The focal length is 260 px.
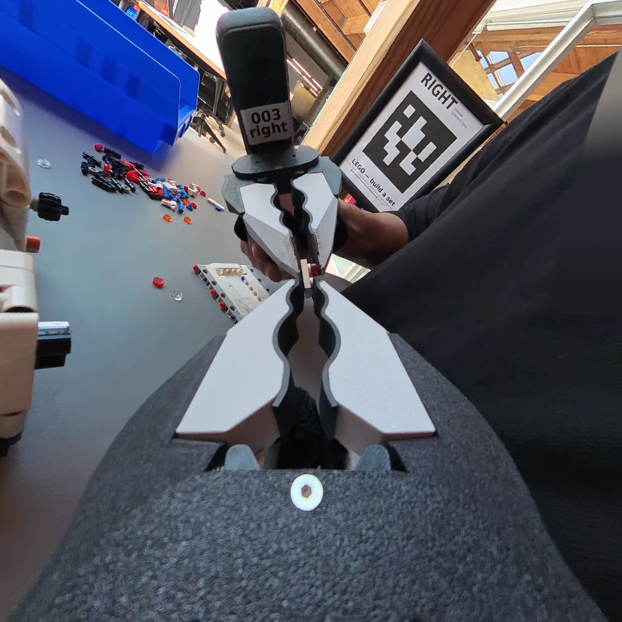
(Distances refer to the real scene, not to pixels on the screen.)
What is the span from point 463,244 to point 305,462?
235 mm

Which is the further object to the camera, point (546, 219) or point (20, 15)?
point (20, 15)

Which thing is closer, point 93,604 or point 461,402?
point 93,604

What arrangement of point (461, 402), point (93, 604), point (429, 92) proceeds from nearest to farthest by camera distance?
1. point (93, 604)
2. point (461, 402)
3. point (429, 92)

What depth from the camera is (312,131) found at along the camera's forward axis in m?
0.831

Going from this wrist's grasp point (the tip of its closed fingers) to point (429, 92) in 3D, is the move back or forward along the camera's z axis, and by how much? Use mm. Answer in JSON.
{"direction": "forward", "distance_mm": 415}

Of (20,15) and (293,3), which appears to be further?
(293,3)

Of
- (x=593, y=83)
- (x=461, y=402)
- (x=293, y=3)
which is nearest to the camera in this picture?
(x=461, y=402)

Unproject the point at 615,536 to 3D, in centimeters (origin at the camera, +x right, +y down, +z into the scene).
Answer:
(14.4, 10.7, 12.4)

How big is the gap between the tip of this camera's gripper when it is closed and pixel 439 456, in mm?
109

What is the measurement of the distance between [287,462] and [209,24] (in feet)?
13.823

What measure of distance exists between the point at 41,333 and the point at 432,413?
0.121m

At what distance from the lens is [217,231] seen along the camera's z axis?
0.333m

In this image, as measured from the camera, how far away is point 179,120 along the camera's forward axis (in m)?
0.372

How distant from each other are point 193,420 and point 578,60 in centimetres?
475.6

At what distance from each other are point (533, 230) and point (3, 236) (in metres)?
0.310

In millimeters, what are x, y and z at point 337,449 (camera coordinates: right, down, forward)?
(18, 97, 182)

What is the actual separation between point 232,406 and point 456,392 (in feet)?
0.206

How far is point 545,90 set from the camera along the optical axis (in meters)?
3.158

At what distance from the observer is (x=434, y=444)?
62 millimetres

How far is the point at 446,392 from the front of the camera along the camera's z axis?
7.5 centimetres

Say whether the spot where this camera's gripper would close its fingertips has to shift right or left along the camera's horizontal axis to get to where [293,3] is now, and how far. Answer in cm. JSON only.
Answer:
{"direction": "left", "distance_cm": 31.6}

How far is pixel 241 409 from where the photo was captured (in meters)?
0.069

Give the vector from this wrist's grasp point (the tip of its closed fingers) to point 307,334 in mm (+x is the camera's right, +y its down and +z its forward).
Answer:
(-4, 42, 146)

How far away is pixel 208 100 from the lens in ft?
8.692

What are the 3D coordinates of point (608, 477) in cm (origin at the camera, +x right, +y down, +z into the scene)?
(14.8, 8.3, 13.0)

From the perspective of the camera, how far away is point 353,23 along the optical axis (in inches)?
189.53
